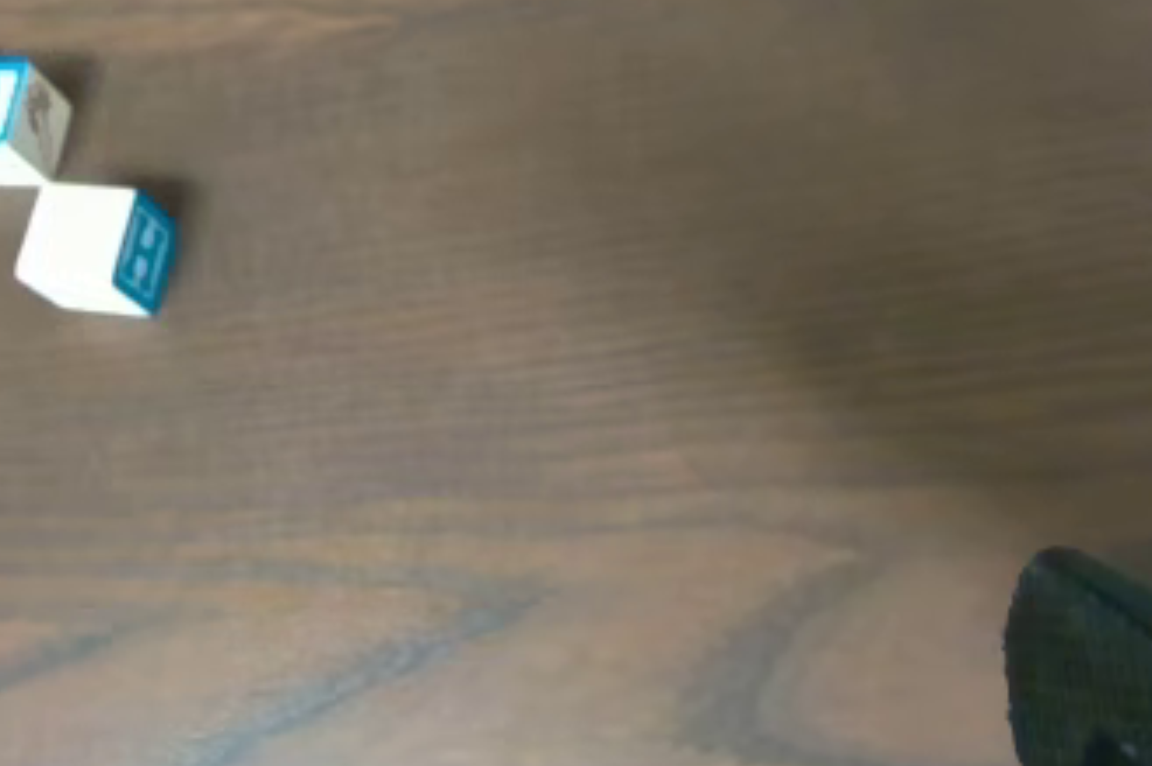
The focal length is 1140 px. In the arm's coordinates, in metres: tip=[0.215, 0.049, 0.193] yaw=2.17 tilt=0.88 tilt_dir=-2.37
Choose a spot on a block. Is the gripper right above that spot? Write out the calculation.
Block: at (92, 264)
Where the gripper would land: (611, 713)
Error right in the image ≈ -0.135 m
Error up in the image ≈ 0.116 m
Image right, in the arm's axes = (cos(yaw), sin(yaw)) = (cos(2.17), sin(2.17)) = (-0.564, 0.826)
Image up, in the arm's axes = (-sin(yaw), cos(yaw)) = (-0.826, -0.564)
Move = error right * image right + error up * image up = -0.135 * (-0.564, 0.826) + 0.116 * (-0.826, -0.564) = (-0.020, -0.177) m
New position = tip + move = (0.215, 0.049) + (-0.020, -0.177) = (0.195, -0.128) m
Length of the move = sqrt((-0.020)^2 + (-0.177)^2) = 0.178 m
Lined up (within 0.02 m)? 0.178 >= 0.02, so no
